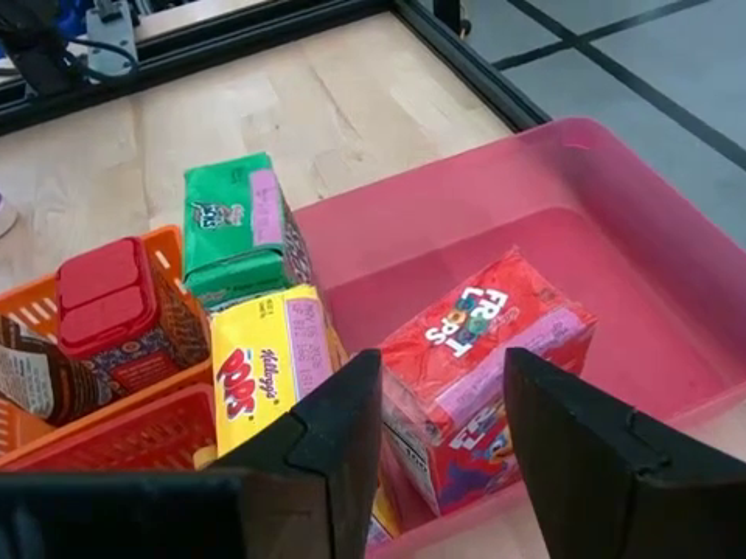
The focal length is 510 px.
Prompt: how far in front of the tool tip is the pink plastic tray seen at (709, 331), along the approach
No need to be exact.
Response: roughly 15 centimeters

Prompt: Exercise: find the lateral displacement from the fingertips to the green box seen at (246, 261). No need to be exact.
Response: 7 centimeters to the left

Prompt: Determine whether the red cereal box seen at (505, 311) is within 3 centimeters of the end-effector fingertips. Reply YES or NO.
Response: NO

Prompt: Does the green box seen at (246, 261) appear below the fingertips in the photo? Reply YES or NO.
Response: NO

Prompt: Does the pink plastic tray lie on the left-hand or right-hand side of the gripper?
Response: right

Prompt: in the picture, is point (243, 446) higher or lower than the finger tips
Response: lower

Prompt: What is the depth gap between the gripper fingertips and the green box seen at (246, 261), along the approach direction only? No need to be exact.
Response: roughly 9 centimeters

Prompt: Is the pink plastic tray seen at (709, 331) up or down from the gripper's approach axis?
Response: down

